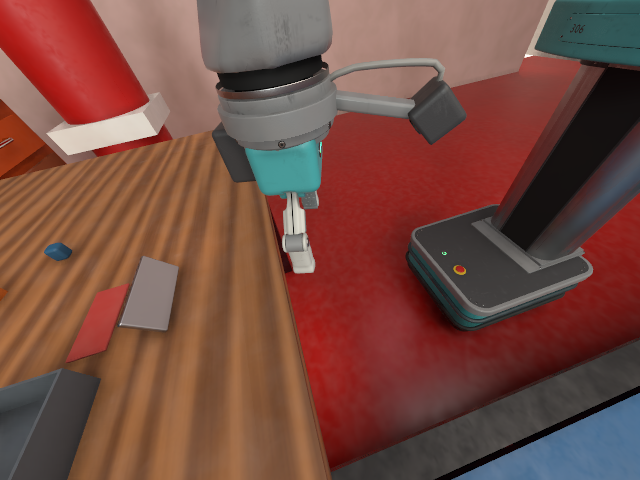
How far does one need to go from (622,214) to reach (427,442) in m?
1.899

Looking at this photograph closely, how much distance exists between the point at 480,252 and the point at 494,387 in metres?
0.540

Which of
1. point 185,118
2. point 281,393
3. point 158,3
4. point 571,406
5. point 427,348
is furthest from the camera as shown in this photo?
point 185,118

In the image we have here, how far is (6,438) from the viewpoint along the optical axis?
240mm

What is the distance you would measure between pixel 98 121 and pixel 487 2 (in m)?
4.169

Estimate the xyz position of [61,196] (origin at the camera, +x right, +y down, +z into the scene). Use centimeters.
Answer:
(-70.7, -11.9, 61.4)

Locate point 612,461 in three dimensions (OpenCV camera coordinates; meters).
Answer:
(0.725, 0.549, 0.556)

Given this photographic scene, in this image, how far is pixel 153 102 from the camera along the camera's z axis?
4.510ft

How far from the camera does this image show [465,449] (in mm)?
559

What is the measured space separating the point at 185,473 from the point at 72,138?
1.730 m

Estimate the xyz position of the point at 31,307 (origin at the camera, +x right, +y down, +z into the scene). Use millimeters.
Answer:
(-467, 109, 363)

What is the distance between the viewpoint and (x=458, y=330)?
1045 mm

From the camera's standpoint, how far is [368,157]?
2.214 m

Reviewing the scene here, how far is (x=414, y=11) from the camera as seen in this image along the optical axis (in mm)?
2556

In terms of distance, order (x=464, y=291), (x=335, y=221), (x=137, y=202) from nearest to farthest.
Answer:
(x=137, y=202) → (x=464, y=291) → (x=335, y=221)

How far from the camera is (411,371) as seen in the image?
3.141 ft

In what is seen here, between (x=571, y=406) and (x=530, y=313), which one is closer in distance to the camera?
(x=571, y=406)

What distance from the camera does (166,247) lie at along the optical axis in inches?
16.62

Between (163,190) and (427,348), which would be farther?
(427,348)

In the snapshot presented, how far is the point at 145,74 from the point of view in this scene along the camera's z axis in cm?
227.8

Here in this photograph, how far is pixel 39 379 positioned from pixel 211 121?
3115 millimetres

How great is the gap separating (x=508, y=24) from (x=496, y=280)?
400.3cm

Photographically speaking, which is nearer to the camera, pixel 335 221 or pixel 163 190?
pixel 163 190
